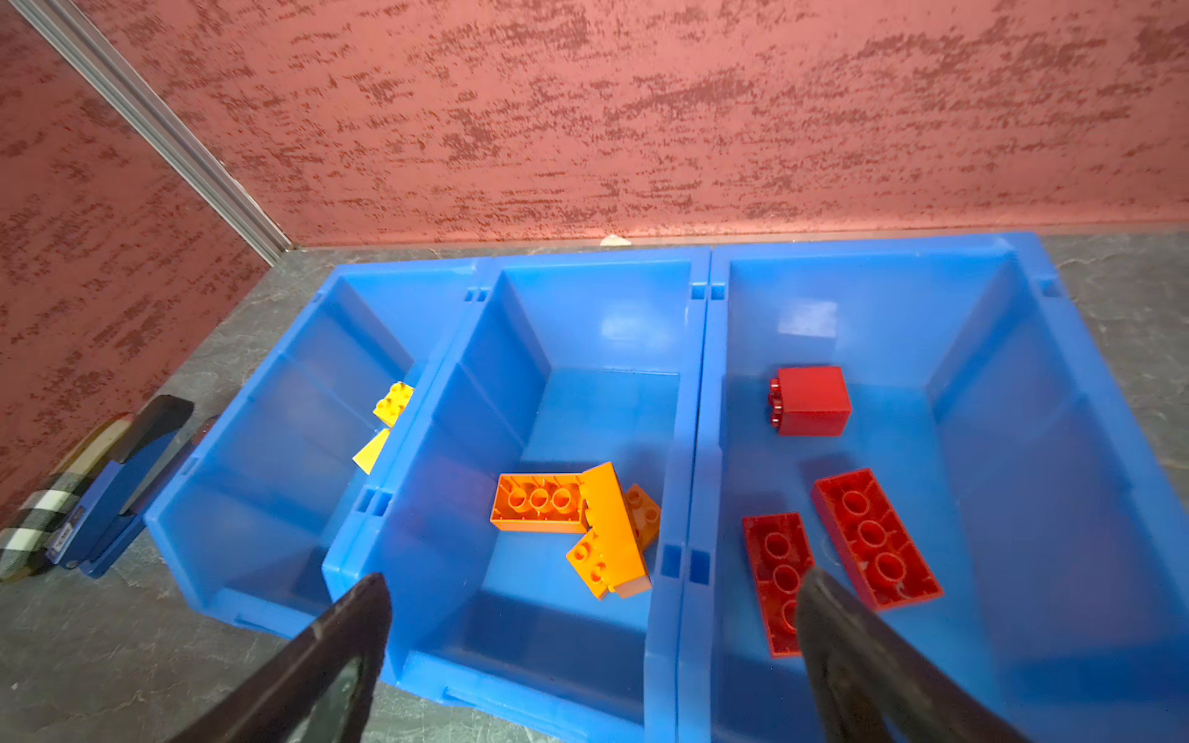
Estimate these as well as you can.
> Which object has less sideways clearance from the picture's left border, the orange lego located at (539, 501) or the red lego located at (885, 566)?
the orange lego
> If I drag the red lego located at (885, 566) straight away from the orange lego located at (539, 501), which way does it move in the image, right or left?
right
